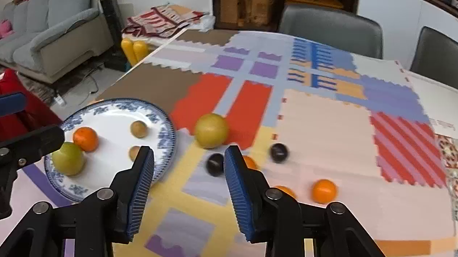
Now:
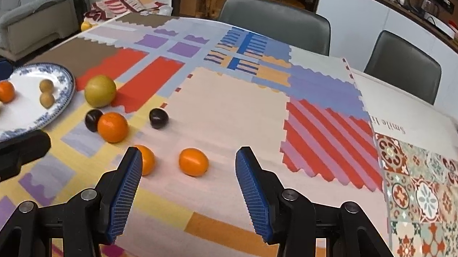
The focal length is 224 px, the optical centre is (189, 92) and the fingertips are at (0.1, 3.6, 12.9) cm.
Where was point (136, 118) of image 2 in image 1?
[254, 154]
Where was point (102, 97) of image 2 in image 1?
[218, 138]
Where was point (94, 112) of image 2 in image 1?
[217, 156]
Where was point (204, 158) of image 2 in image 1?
[333, 186]
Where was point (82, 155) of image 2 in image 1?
[214, 205]
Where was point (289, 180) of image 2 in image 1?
[387, 190]
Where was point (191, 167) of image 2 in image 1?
[323, 196]
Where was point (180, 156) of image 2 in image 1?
[312, 187]
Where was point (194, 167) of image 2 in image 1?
[326, 195]
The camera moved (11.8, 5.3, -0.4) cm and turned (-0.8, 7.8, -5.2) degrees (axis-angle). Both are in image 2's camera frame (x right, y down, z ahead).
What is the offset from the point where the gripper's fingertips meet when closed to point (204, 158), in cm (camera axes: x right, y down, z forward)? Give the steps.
Same point in image 1: (333, 186)
Lens distortion: too large to triangulate
Depth by eye ≈ 23.6 cm
Right of the camera ≈ 1.7 cm
Down from the camera ≈ 7.2 cm
Offset = (right, down, depth) - fingertips = (1.7, 7.2, 23.6) - (0.1, 3.6, 12.9) = (1.6, 3.6, 10.7) cm
Between the fingers? no
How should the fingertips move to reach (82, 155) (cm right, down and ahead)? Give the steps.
Same point in image 1: (214, 205)
Lens distortion: too large to triangulate
Depth by eye ≈ 25.0 cm
Right of the camera ≈ -13.4 cm
Down from the camera ≈ 8.0 cm
Offset = (right, down, depth) - fingertips = (-13.4, 8.0, 25.0) - (0.1, 3.6, 12.9) = (-13.5, 4.4, 12.1) cm
Between the fingers? no
